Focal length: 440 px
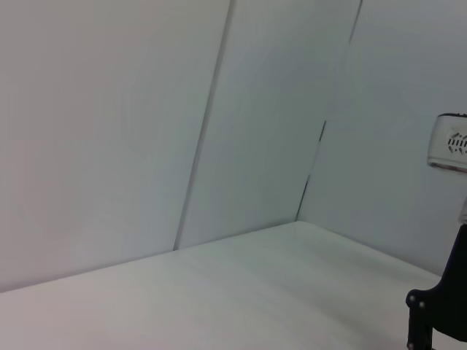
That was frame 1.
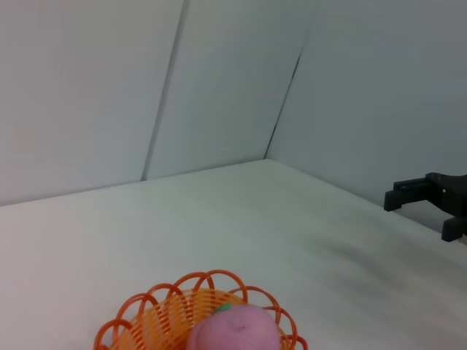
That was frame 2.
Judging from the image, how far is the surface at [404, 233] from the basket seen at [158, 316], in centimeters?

roughly 56 centimetres

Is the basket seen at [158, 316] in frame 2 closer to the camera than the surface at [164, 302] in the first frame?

yes

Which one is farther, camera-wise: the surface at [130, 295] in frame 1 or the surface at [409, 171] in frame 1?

the surface at [409, 171] in frame 1

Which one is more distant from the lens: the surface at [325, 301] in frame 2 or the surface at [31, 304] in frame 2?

the surface at [325, 301] in frame 2

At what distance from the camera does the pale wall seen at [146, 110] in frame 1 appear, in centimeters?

roughly 51 centimetres

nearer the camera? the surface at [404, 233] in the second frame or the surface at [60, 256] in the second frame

the surface at [60, 256] in the second frame

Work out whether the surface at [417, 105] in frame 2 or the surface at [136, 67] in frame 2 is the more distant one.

the surface at [417, 105] in frame 2

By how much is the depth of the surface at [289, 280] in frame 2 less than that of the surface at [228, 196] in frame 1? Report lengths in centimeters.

23 centimetres

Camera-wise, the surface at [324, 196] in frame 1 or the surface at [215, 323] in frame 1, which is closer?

the surface at [215, 323] in frame 1

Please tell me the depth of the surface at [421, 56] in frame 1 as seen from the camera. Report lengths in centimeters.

roughly 82 centimetres

